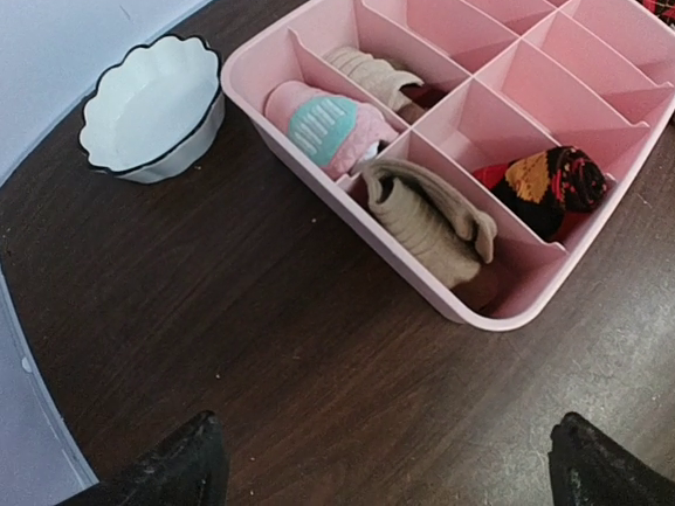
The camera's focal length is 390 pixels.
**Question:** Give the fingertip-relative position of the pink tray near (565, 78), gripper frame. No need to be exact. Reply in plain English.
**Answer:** Estimate: 0.13 meters to the right, 0.09 meters up and 0.21 meters forward.

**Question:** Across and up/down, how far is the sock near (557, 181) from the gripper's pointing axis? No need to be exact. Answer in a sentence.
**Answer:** The sideways and vertical offset from the gripper's axis to the sock near (557, 181) is 0.09 meters to the right and 0.03 meters up.

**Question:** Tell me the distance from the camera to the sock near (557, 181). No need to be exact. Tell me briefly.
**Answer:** Maybe 0.20 meters.

